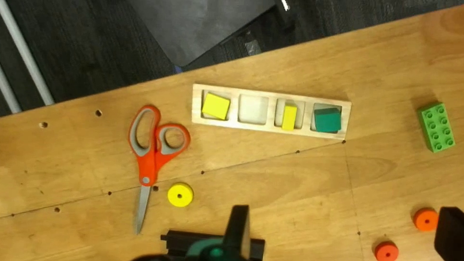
[request] Measure the width of the green brick from the image. In centimeters, please. Return JSON.
[reply] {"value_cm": 3.6}
[request] How far is the wooden tray from where the picture was taken? In centimeters, please. Return JSON.
[reply] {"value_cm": 48.8}
[request] Range to the green brick? In centimeters, please. Return JSON.
[reply] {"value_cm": 48.6}
[request] Give an estimate of the overall length of the green brick. In centimeters, please. Return JSON.
[reply] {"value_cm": 6.8}
